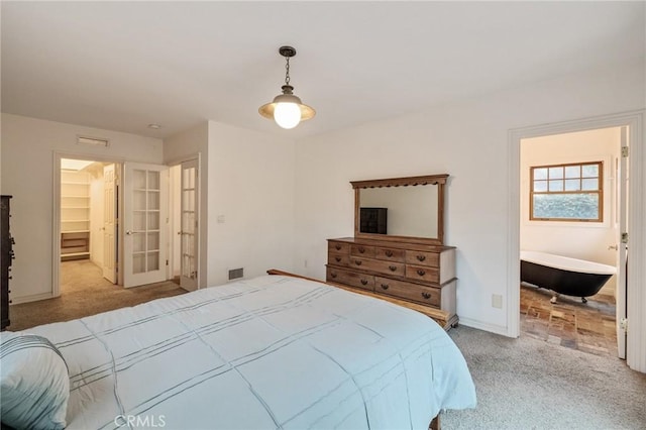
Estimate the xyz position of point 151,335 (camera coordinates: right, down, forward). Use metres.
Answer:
(-0.78, 0.55, 1.31)

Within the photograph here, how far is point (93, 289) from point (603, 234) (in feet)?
26.1

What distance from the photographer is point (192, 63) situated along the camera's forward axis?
2377 mm

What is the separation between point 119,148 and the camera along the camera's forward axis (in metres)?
4.56

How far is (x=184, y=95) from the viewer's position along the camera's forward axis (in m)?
3.05

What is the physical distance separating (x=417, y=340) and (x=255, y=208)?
11.6 feet

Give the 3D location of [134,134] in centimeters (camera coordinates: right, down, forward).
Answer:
(-307, -131, 467)

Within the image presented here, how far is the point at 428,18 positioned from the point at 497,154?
5.58ft

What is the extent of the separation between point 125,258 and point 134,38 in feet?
12.0

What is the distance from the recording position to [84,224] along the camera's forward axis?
7.43 meters

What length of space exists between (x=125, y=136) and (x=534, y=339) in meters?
6.06

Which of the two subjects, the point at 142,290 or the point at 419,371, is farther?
the point at 142,290

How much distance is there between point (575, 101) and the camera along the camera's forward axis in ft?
8.31

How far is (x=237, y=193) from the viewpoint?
423cm

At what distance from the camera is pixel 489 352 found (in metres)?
2.52

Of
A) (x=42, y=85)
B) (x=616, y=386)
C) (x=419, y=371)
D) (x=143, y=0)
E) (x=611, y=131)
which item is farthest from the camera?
(x=611, y=131)

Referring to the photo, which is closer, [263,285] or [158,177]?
[263,285]

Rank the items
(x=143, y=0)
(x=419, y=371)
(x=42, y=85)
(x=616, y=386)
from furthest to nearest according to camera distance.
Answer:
(x=42, y=85), (x=616, y=386), (x=143, y=0), (x=419, y=371)

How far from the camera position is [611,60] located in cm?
228

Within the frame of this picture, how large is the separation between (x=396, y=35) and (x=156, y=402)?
7.73ft

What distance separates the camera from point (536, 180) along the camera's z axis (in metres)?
5.09

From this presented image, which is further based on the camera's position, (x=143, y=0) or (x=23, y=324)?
(x=23, y=324)

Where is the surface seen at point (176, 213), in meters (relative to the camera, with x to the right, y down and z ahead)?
(-2.84, -0.03, 5.52)
